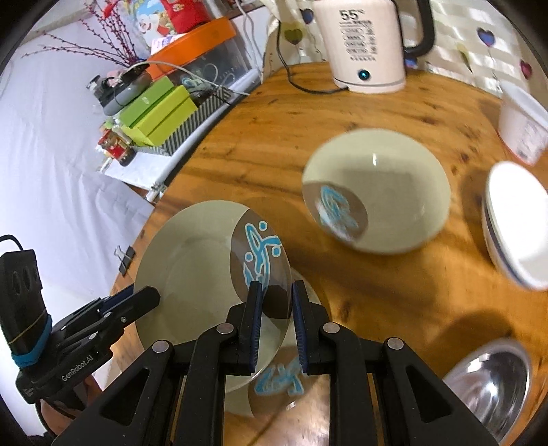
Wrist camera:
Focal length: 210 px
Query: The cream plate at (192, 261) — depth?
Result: about 16.5 cm
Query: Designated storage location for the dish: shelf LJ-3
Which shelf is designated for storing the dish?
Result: LJ-3
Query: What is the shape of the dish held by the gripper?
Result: Round
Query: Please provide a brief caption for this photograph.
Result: Robotic gripper handling a dish among tableware
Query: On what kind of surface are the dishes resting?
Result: A wooden tabletop
